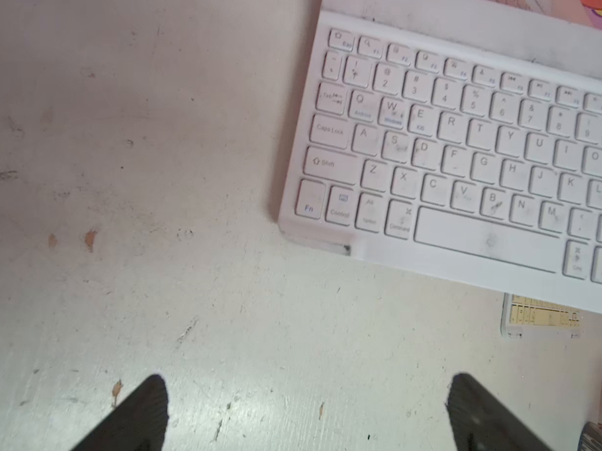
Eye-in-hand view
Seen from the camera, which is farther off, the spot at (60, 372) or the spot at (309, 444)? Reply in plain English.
That's the spot at (309, 444).
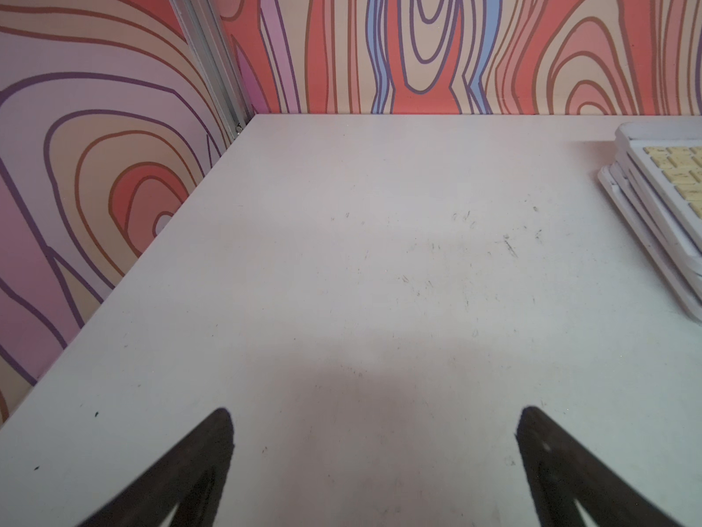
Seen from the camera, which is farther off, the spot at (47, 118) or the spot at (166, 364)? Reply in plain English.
That's the spot at (47, 118).
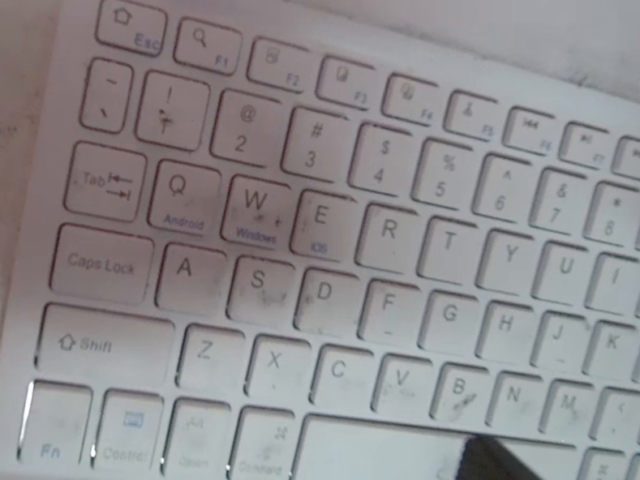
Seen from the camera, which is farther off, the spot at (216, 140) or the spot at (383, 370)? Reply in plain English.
That's the spot at (383, 370).
